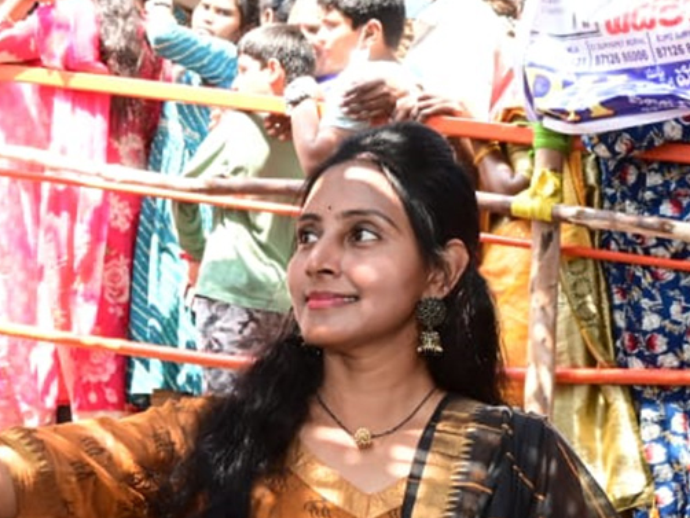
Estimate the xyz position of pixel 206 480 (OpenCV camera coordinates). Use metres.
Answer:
(-0.18, 0.28, 2.69)

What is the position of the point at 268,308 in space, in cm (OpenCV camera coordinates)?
(-22, 14, 616)

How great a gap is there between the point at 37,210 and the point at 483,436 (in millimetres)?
4169

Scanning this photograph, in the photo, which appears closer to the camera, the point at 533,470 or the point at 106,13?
the point at 533,470

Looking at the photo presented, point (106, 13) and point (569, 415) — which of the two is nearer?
point (569, 415)

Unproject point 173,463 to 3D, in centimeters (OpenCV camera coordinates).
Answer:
(-22, 27, 274)

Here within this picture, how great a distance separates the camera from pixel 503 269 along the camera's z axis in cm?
564

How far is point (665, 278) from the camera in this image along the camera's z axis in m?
5.36

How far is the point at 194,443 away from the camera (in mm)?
2738

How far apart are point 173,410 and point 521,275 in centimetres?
288

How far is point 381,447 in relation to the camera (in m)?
2.70

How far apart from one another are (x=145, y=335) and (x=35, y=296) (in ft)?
1.20

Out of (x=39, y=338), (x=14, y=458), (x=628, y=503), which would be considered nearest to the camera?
(x=14, y=458)

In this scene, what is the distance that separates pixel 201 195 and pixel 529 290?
1009mm

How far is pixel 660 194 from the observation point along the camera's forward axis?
5326mm

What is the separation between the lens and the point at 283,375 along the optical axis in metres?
2.79

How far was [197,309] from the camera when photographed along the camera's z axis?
6258 millimetres

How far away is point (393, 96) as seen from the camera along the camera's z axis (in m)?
5.43

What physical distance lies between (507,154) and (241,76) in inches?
47.7

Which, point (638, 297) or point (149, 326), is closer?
point (638, 297)

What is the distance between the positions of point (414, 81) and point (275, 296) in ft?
3.05

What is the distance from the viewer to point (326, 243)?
2.77 m

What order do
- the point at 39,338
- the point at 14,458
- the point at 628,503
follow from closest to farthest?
the point at 14,458 → the point at 628,503 → the point at 39,338
